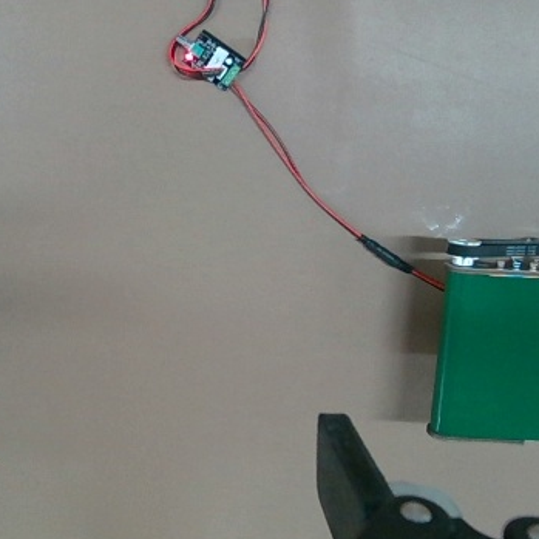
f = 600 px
[request] What's the range from the camera to the small circuit board at [210, 54] in mm?
[reply] 544
[request] does the tool need to go right to center on the small circuit board at [210, 54]
Reply YES or NO.
[reply] YES
